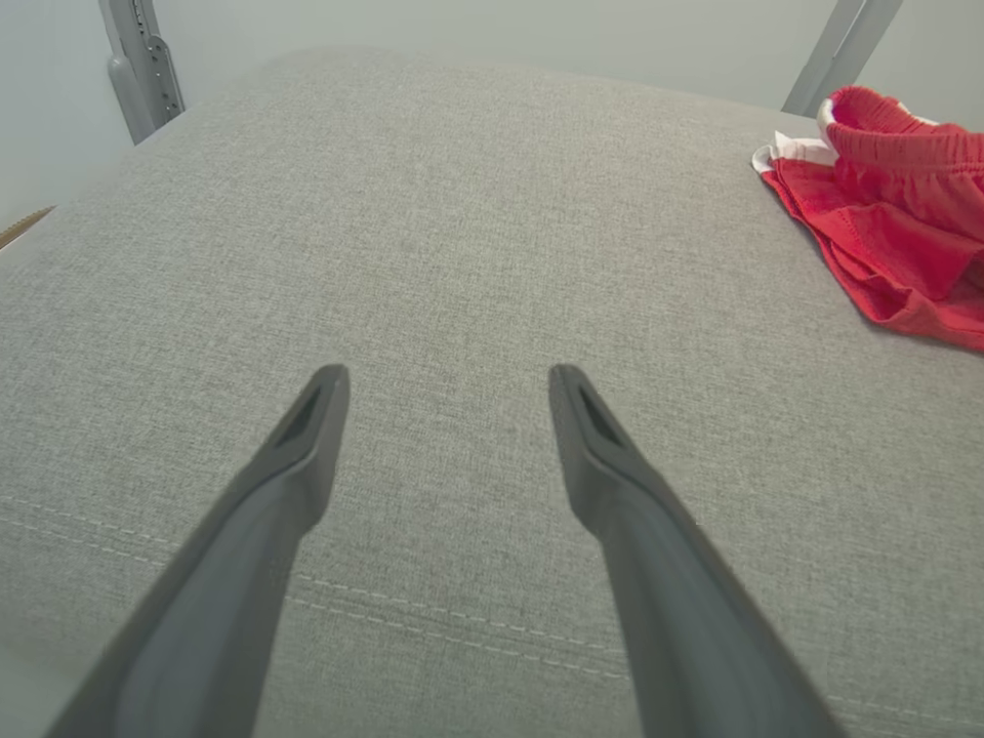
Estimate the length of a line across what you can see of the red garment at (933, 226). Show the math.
Actual size ≈ 9.5 cm
Opposite edges: (896, 331), (968, 131)
Apparent size = √((968 − 896)² + (331 − 131)²) = 213 px
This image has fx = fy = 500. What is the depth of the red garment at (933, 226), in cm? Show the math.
Distance from the camera = focal length × actual size / apparent size = 500 × 9.5 / 213 = 22.3 cm
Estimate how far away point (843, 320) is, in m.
0.228
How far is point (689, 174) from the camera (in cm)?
30.3
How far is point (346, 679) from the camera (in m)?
0.172
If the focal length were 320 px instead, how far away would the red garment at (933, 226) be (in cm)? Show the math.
Distance from the camera = focal length × actual size / apparent size = 320 × 9.5 / 213 = 14.3 cm
